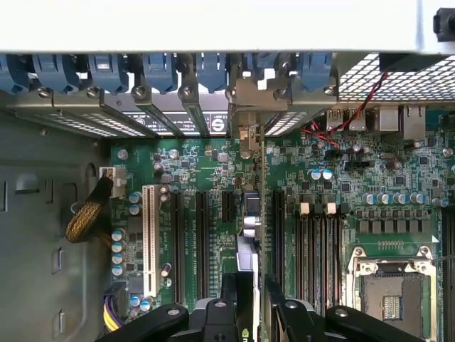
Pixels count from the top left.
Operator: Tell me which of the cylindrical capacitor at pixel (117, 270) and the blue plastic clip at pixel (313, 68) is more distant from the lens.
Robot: cylindrical capacitor
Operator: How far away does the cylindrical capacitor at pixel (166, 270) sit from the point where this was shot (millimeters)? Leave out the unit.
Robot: 222
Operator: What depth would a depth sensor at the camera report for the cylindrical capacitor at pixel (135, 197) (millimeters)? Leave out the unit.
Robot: 224
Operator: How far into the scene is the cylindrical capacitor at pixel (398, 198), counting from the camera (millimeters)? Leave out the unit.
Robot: 223
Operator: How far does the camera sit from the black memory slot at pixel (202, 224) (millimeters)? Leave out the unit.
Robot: 227
